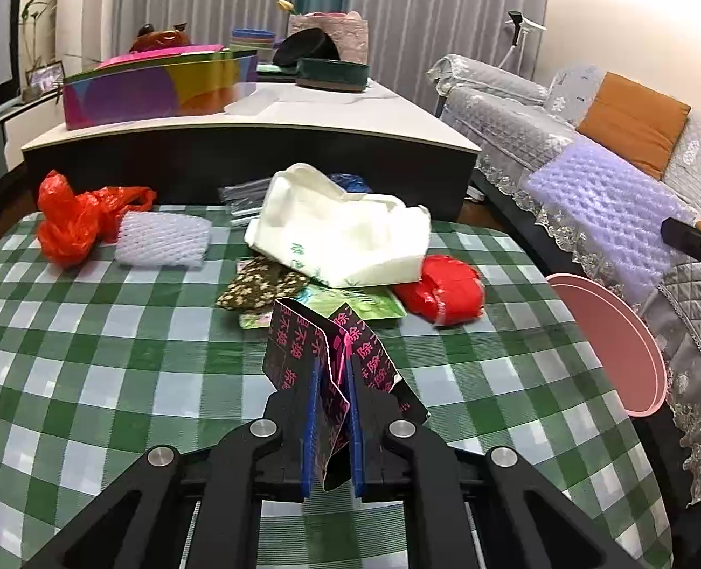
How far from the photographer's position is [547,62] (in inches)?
63.21

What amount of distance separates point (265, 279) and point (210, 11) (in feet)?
7.04

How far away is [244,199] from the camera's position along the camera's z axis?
0.33 m

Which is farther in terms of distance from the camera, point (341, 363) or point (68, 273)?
point (68, 273)

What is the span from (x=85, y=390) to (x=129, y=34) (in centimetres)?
235.4

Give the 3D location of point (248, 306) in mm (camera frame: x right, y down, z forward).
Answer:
(-68, 15, 213)

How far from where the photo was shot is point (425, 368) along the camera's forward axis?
0.23 metres

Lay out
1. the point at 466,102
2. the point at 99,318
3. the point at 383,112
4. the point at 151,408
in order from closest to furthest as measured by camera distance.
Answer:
the point at 151,408 → the point at 99,318 → the point at 383,112 → the point at 466,102

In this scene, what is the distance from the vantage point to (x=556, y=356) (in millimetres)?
249

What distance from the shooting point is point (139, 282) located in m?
0.24

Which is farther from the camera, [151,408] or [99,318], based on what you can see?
[99,318]

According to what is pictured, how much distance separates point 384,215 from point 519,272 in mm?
183

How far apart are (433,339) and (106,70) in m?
0.45

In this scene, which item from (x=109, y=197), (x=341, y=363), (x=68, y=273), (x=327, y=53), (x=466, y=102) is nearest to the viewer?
(x=341, y=363)

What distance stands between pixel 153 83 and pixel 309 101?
0.729ft

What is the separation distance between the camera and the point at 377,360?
12.4 centimetres

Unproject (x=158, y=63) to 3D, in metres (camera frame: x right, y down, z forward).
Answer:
(-0.206, -0.243, 0.257)

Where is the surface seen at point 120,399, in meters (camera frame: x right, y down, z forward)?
(-0.145, 0.074, 0.164)

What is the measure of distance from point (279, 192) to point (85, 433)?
21.6 centimetres

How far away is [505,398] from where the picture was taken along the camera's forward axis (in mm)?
213

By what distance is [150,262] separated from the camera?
25.2 cm

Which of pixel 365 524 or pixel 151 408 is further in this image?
pixel 151 408

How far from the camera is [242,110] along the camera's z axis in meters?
0.32
